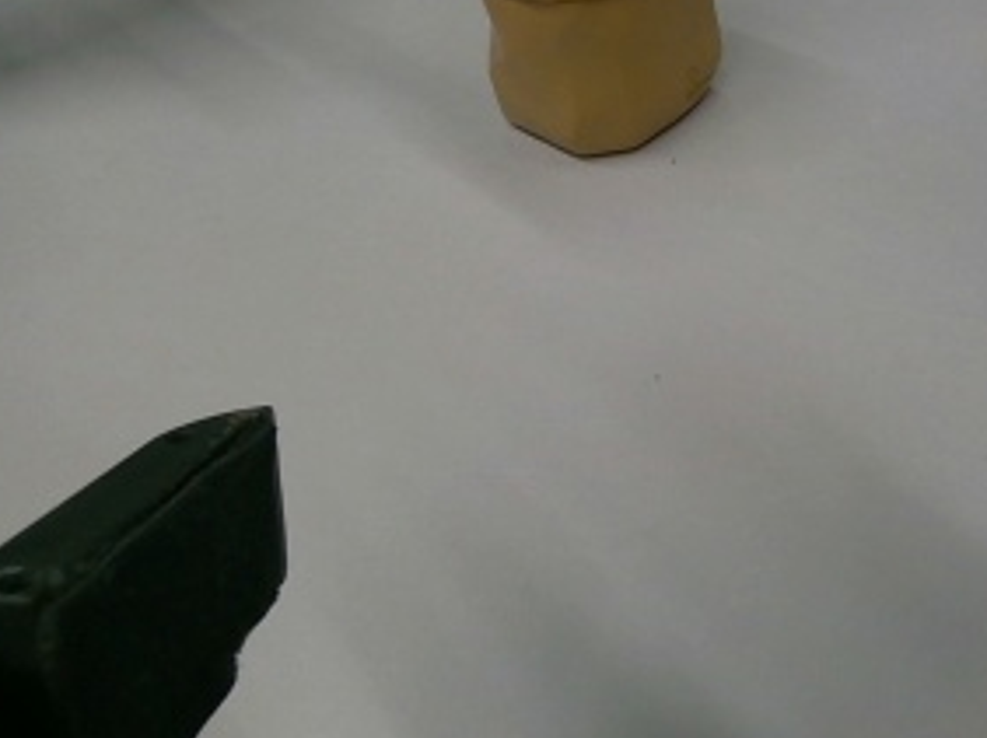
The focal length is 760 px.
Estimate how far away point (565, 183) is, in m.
0.266
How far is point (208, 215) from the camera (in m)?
0.282
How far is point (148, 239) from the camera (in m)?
0.278
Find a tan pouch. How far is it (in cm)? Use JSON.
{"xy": [607, 33], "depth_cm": 23.7}
